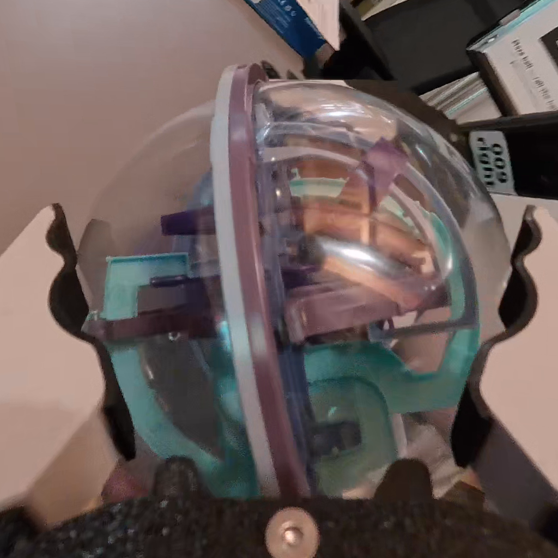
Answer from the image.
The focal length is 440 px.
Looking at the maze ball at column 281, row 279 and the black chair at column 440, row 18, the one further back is the black chair.
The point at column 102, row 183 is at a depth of 23.8 centimeters.
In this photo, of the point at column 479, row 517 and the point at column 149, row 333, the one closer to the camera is the point at column 479, row 517.
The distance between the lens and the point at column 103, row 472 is 7.3 centimeters.
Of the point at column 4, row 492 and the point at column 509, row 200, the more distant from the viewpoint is the point at column 509, row 200.
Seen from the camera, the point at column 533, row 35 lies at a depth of 59.7 centimeters.
